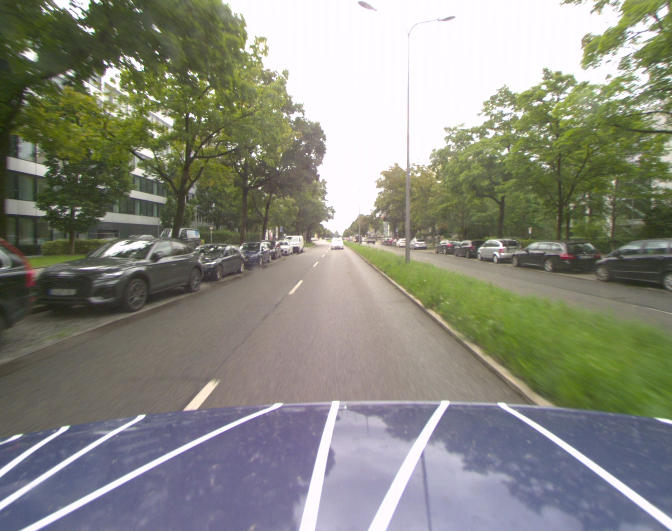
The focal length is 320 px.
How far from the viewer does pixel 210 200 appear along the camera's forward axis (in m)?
53.0

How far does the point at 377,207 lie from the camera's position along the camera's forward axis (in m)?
71.6

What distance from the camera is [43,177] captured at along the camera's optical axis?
24524mm

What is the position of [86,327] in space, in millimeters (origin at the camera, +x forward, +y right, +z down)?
(6491, -4912, 1202)

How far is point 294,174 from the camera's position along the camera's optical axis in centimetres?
2207

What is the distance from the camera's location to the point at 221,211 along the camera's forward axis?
53.3m

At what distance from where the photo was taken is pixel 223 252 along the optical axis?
15296 mm

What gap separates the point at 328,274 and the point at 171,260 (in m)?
7.12

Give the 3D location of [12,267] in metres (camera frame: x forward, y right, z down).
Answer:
(4.74, -4.71, 0.02)

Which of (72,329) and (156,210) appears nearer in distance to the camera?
(72,329)

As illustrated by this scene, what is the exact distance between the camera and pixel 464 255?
25888mm

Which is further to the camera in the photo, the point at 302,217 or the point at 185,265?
the point at 302,217

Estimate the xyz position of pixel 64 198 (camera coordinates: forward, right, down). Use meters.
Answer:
(23.58, -20.05, -4.96)

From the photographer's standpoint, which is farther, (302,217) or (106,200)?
(302,217)

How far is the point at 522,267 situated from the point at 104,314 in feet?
63.9

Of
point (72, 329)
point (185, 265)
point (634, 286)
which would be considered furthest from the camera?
point (634, 286)

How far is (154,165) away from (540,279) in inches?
653

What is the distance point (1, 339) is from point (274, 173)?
21451 millimetres

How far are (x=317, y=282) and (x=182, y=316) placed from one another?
5417 mm

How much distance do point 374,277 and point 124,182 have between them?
1014 inches

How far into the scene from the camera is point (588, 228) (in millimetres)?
30630

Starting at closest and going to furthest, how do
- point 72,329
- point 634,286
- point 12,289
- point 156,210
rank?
1. point 12,289
2. point 72,329
3. point 634,286
4. point 156,210

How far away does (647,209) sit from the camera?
2445 cm
